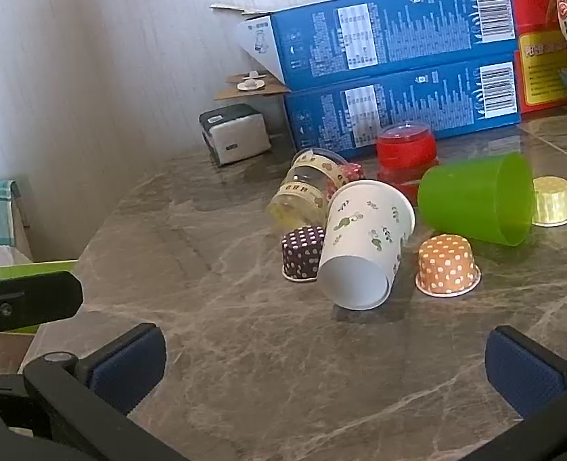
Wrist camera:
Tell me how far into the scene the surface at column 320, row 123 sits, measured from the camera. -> 620 mm.
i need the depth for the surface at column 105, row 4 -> Roughly 774 mm from the viewpoint.
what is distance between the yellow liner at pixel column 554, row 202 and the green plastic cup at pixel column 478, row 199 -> Just about 82 mm.
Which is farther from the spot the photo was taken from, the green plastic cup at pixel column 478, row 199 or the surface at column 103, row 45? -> The surface at column 103, row 45 is more distant.
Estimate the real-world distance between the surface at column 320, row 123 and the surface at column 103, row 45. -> They're about 449 mm apart.
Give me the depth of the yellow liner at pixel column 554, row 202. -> About 378 mm from the camera.
